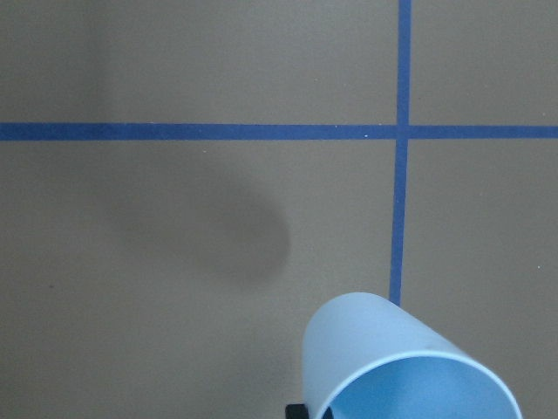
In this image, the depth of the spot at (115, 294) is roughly 25 cm.
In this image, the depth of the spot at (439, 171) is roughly 30 cm.
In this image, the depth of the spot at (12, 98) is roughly 22 cm.
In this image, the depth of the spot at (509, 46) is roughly 30 cm.
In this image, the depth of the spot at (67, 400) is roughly 25 cm.
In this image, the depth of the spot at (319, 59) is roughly 26 cm.
